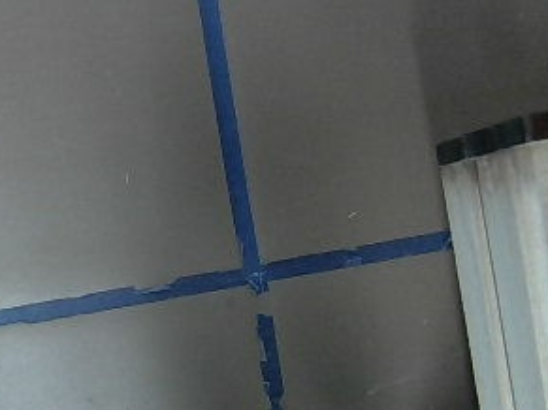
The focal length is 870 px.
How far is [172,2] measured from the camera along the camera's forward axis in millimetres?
447

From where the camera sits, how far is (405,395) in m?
0.474

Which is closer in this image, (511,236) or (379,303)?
(511,236)

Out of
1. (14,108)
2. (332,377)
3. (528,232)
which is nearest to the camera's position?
(528,232)

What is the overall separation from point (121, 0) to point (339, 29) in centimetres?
11.2

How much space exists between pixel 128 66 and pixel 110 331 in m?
0.136

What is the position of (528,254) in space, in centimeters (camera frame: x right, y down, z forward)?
(8.5, 1.7, 30.8)

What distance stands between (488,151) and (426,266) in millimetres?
165

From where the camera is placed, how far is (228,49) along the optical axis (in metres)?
0.453

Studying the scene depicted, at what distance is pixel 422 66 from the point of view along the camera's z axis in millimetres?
471

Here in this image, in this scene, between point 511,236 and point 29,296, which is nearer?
point 511,236

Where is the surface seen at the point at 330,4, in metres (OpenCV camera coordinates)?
(0.027, -0.101, 0.462)

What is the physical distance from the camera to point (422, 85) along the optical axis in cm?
47.1

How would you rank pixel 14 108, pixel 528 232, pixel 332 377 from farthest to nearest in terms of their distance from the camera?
pixel 332 377
pixel 14 108
pixel 528 232

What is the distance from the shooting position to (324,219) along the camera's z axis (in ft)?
1.522

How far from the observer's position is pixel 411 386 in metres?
0.475

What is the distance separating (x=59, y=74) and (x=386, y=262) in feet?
0.641

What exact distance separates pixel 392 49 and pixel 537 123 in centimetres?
18.8

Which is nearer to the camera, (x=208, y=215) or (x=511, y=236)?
(x=511, y=236)

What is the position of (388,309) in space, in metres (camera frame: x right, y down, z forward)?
(0.060, 0.056, 0.472)

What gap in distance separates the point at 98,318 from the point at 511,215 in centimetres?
22.2

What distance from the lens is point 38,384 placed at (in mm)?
439

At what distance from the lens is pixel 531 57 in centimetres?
48.1
